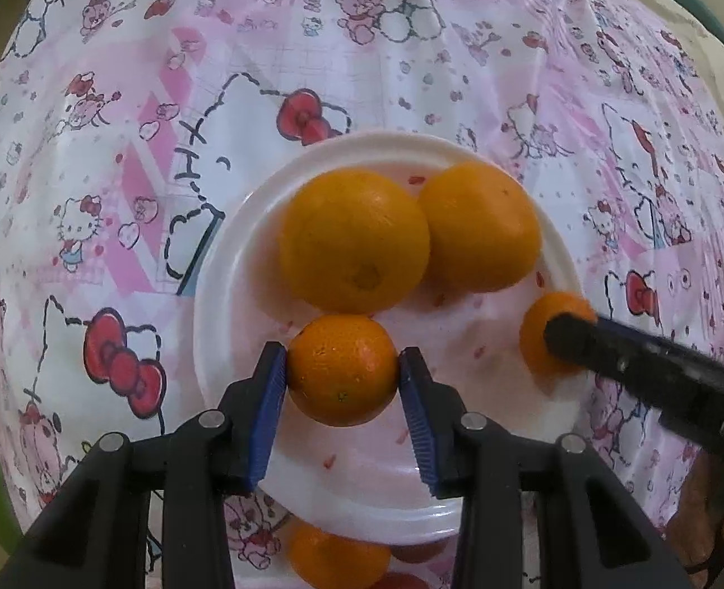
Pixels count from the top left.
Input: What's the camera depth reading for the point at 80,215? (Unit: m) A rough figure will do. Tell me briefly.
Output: Looks like 0.12 m.
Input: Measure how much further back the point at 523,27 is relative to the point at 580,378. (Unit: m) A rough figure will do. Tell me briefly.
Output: About 0.06 m.
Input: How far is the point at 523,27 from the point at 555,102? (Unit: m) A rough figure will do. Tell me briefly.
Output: It's about 0.09 m.
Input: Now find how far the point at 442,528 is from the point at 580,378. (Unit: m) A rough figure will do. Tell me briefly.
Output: About 0.11 m, straight-line.
